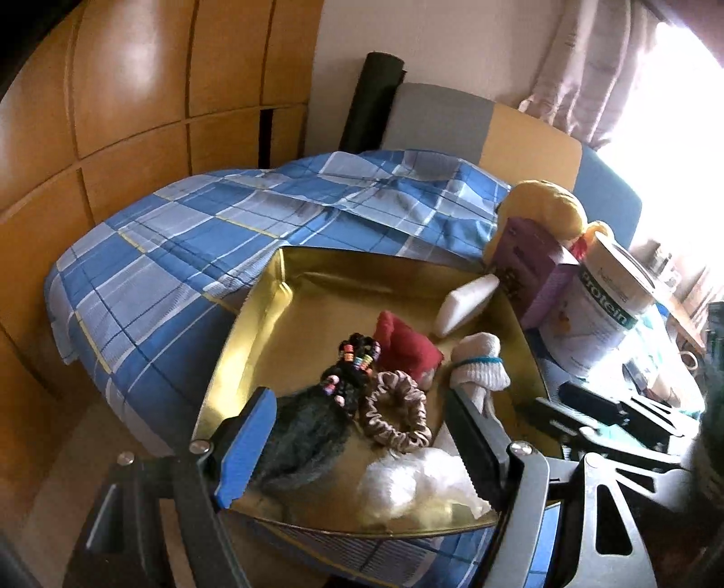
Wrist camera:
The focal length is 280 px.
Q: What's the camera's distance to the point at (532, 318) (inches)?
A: 12.4 inches
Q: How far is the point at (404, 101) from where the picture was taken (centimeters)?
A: 81.3 centimeters
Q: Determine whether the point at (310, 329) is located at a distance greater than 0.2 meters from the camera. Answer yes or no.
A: yes
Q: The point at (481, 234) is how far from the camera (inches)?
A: 19.3 inches
